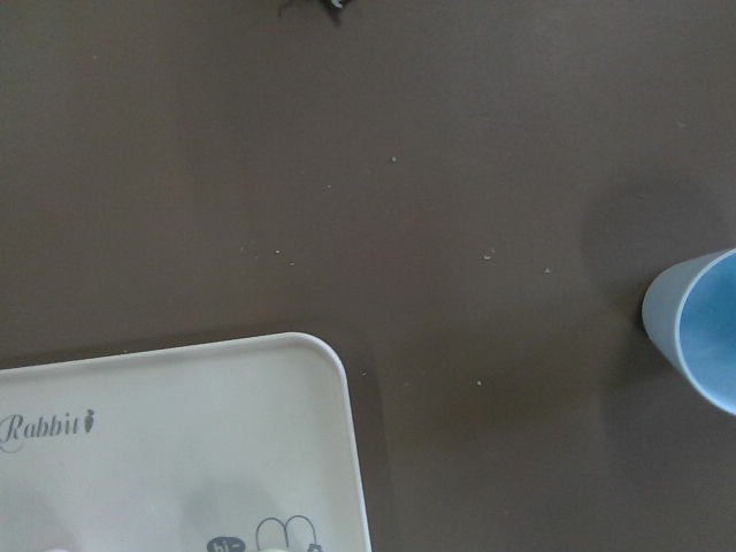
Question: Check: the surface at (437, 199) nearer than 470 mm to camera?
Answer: yes

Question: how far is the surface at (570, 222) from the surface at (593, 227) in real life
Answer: roughly 1.3 cm

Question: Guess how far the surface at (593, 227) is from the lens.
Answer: roughly 31.1 cm

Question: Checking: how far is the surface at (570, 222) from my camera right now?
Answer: roughly 31.4 cm

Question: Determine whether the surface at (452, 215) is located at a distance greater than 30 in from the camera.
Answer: no

